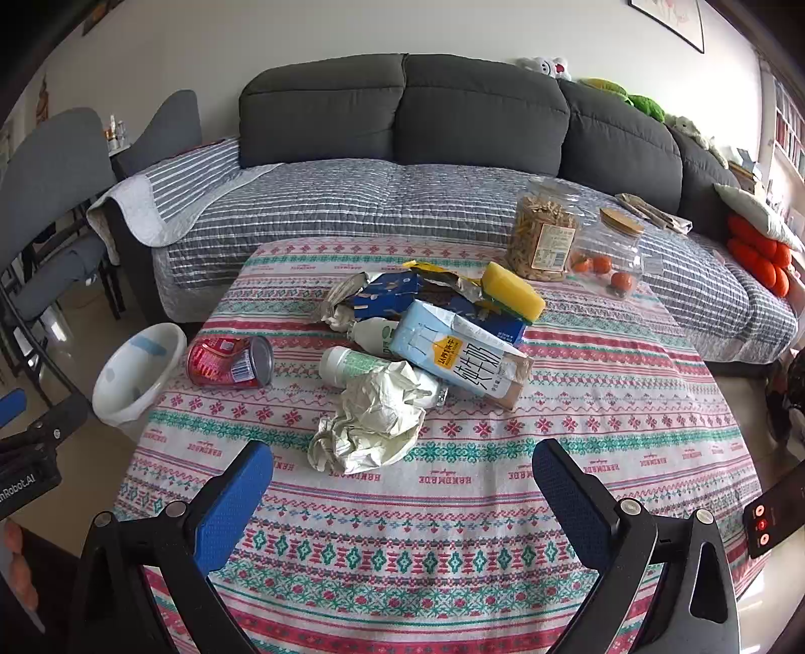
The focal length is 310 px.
The real-world width of the white tissue located at (376,425) is close to 6.4 cm.
The depth at the white plastic bin is 38.9 cm.
Of the yellow sponge and the white tissue located at (376,425), nearest the camera position is the white tissue.
